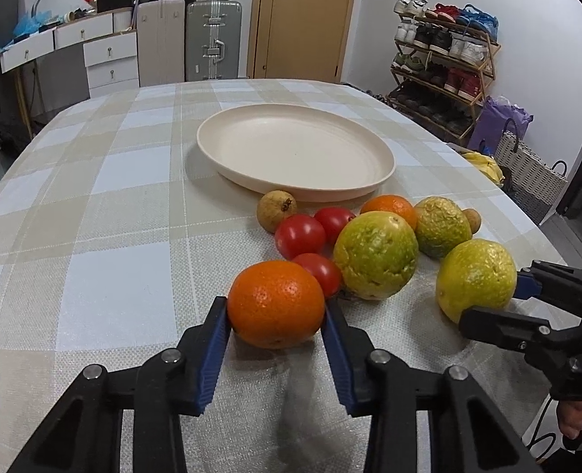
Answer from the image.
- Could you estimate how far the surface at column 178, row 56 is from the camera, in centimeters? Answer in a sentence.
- The camera is separated from the surface at column 178, row 56 by 159.8 centimeters.
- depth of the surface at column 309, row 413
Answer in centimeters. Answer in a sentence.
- Along the camera's viewing axis, the surface at column 309, row 413 is 12.4 centimeters out.
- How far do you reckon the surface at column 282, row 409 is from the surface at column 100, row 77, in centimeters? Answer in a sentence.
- The 3D distance between the surface at column 282, row 409 and the surface at column 100, row 77 comes to 229.5 centimeters.
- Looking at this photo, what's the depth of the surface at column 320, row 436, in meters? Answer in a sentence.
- The surface at column 320, row 436 has a depth from the camera of 0.115 meters.
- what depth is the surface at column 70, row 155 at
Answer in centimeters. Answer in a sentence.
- The surface at column 70, row 155 appears at a camera distance of 27.4 centimeters.
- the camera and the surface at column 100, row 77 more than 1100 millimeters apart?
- Yes.
